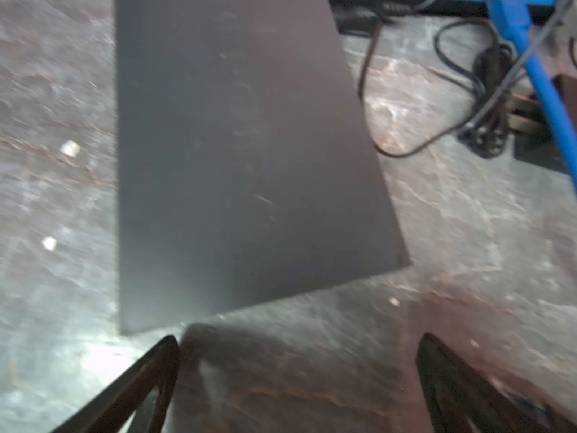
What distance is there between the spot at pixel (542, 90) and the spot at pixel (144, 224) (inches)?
Approx. 7.2 in.
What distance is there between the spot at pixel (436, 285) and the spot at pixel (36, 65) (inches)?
Approx. 9.2 in.
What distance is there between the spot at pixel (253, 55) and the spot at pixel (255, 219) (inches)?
Approx. 2.9 in.
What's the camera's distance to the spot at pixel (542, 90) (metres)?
Approx. 0.109 m.
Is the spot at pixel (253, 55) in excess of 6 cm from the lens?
Yes.
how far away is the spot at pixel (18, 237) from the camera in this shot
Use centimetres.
Approx. 11.2 cm.
